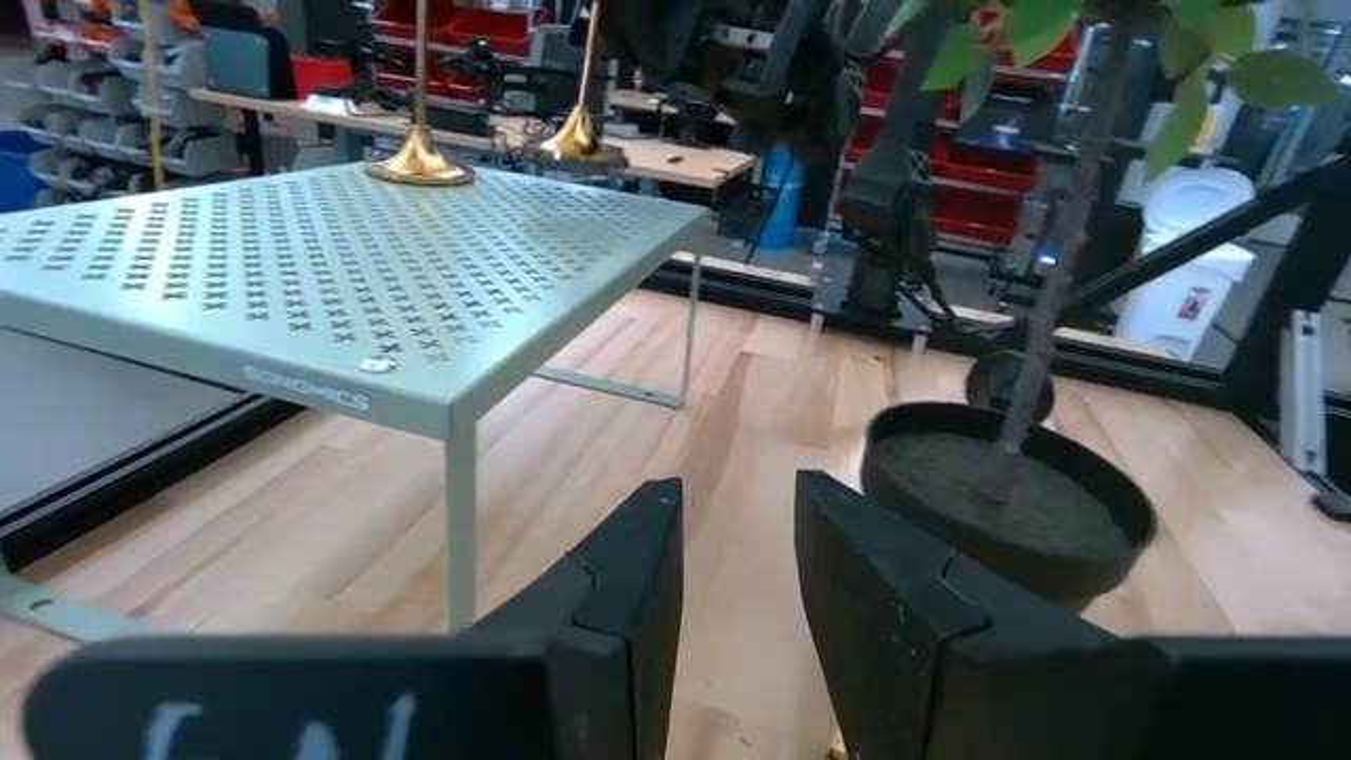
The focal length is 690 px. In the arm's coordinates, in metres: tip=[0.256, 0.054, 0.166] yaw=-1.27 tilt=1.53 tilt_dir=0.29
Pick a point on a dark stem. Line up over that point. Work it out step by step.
Dark stem: at (1105, 77)
Spot straight below the gripper: below the image
Gap right in the image ≈ 0.125 m
Gap up in the image ≈ 0.161 m
Image right, in the arm's axes = (cos(yaw), sin(yaw)) = (cos(-1.27), sin(-1.27)) = (0.296, -0.955)
Image up, in the arm's axes = (-sin(yaw), cos(yaw)) = (0.955, 0.296)
Move = gap right * image right + gap up * image up = 0.125 * (0.296, -0.955) + 0.161 * (0.955, 0.296) = (0.191, -0.072) m
Target = tip + move = (0.256, 0.054) + (0.191, -0.072) = (0.447, -0.018) m
Distance to move = sqrt(0.191^2 + (-0.072)^2) = 0.204 m
Lined up before moving (within 0.02 m)? 0.204 >= 0.02, so no
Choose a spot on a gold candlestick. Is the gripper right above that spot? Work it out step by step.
Gold candlestick: at (414, 167)
Spot straight below the gripper: below the image
Gap right in the image ≈ -0.176 m
Gap up in the image ≈ 0.344 m
Image right, in the arm's axes = (cos(yaw), sin(yaw)) = (cos(-1.27), sin(-1.27)) = (0.296, -0.955)
Image up, in the arm's axes = (-sin(yaw), cos(yaw)) = (0.955, 0.296)
Move = gap right * image right + gap up * image up = -0.176 * (0.296, -0.955) + 0.344 * (0.955, 0.296) = (0.276, 0.270) m
Target = tip + move = (0.256, 0.054) + (0.276, 0.270) = (0.532, 0.324) m
Distance to move = sqrt(0.276^2 + 0.270^2) = 0.386 m
Lined up (within 0.02 m)? 0.386 >= 0.02, so no
